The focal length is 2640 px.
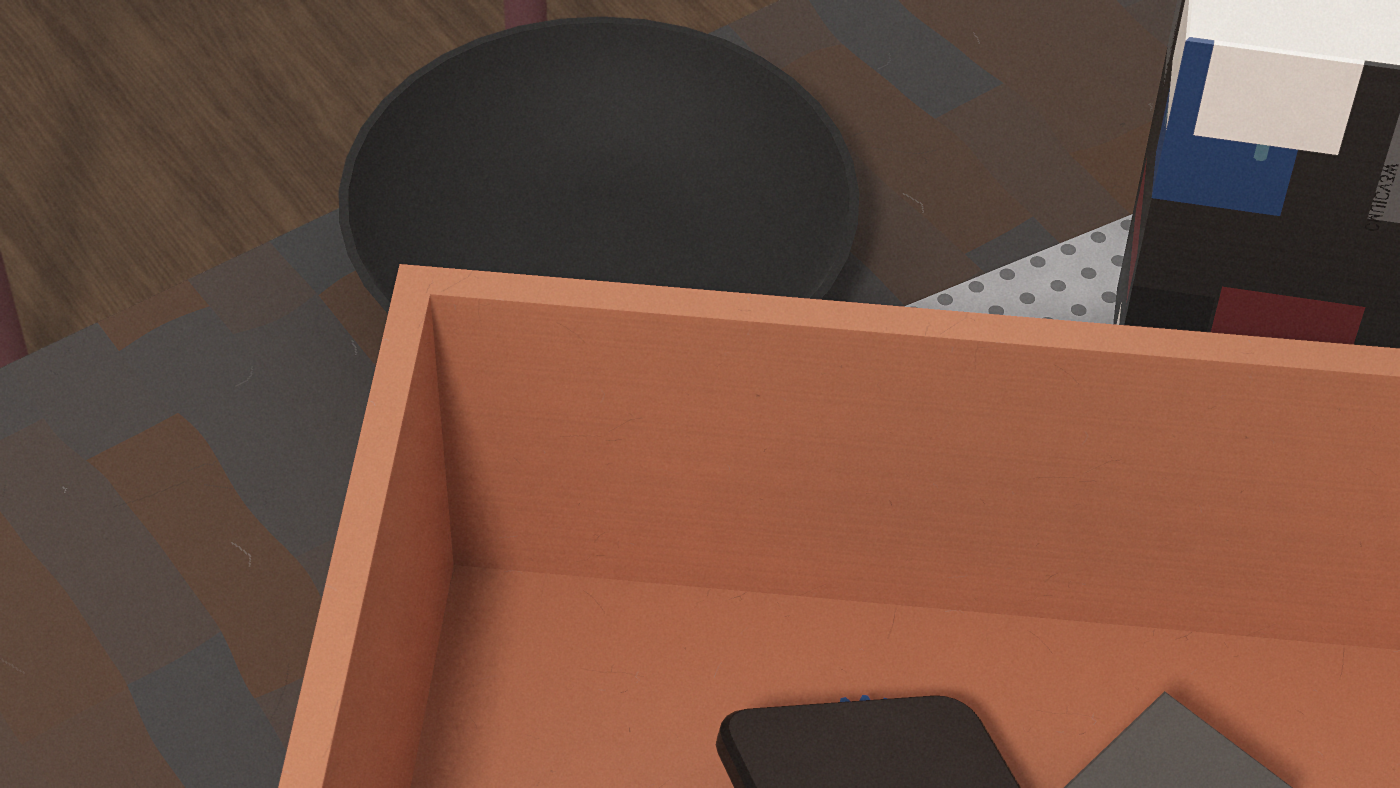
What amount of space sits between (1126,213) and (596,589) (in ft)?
0.761

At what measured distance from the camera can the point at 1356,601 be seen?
2.421 ft

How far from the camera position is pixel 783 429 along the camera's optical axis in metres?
0.705

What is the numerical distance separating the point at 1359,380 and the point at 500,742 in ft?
0.822

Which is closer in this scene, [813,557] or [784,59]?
[813,557]

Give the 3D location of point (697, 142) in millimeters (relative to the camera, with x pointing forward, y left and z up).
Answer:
(866, 1, 83)

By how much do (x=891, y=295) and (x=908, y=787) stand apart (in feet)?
0.692

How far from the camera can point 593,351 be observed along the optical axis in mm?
688

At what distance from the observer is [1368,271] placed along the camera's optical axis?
29.02 inches

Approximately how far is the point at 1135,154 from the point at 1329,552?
207mm

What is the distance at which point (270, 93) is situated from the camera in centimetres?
201.2

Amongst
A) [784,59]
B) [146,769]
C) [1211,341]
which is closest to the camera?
[1211,341]

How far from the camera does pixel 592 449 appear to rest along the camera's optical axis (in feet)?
2.359

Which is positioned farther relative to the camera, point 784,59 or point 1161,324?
point 784,59

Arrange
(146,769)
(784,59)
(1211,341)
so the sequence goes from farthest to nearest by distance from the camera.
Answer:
(784,59) → (146,769) → (1211,341)

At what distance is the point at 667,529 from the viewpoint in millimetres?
743

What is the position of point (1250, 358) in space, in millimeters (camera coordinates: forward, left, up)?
(668, -139, 9)

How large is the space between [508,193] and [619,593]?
6.43 inches

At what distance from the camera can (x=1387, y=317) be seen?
2.459 feet

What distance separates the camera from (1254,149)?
710 mm

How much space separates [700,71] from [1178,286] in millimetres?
191

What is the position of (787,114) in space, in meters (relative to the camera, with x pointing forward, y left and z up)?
(0.850, -0.028, 0.090)
